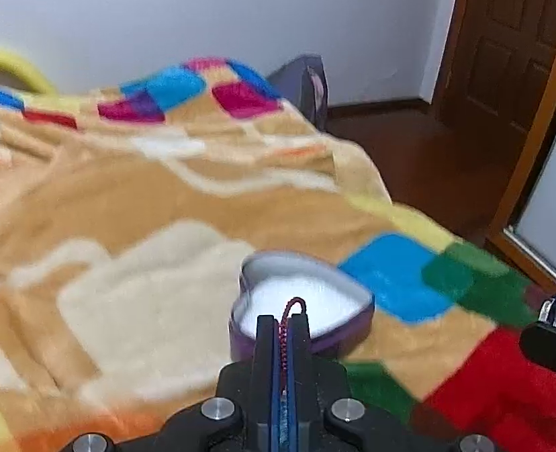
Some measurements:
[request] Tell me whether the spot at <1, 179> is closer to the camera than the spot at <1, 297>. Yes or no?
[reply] no
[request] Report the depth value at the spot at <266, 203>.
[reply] The depth is 42.0 centimeters.
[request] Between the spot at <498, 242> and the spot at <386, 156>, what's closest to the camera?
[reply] The spot at <498, 242> is closer.
